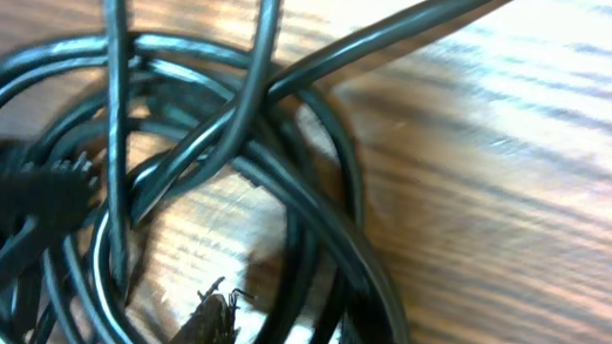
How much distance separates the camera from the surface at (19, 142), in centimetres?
11.3 cm
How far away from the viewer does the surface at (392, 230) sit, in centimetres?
9.4 cm
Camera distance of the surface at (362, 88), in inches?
3.6 in
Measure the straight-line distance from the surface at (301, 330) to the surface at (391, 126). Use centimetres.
5.9 cm
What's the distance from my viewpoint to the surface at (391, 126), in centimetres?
9.1 cm
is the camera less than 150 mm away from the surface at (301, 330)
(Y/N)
Y
